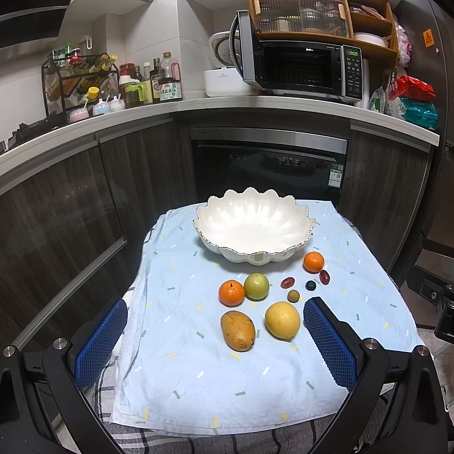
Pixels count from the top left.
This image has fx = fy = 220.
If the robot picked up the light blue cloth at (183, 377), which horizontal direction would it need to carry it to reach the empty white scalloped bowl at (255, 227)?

Right.

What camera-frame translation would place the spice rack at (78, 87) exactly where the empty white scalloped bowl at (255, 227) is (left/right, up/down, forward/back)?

Right by 29.1 inches / down by 26.3 inches / back by 4.0 inches.

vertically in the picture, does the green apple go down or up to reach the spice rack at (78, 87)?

Up.

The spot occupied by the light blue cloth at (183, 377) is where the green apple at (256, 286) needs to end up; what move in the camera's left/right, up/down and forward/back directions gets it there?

Left by 4.7 inches / down by 4.6 inches / back by 4.0 inches.

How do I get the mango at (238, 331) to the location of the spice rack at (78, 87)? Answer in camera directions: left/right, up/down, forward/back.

Left by 26.2 inches / up by 32.7 inches / forward by 14.5 inches.

